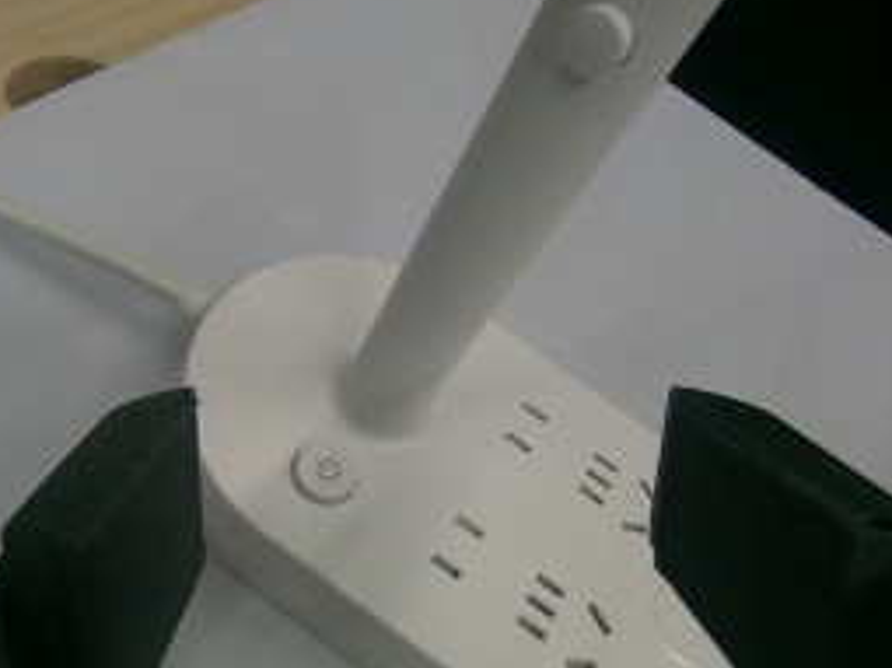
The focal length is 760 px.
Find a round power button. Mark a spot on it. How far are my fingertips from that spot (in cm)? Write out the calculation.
Where the fingertips would meet: at (425, 442), depth ≈ 11.4 cm
Round power button: at (320, 473), depth ≈ 18.0 cm
Forward = object depth − fingertip depth = 18.0 − 11.4 = 6.6 cm
Right of the fingertips ≈ -1.9 cm
Down from the fingertips ≈ 1.2 cm
Total distance = √(forward² + right² + down²) = √(6.6² + (-1.9)² + 1.2²) = 7.0 cm
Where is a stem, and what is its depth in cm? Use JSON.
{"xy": [494, 236], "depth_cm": 13.7}
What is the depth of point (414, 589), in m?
0.174
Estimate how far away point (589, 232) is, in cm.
31.4
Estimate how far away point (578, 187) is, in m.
0.128
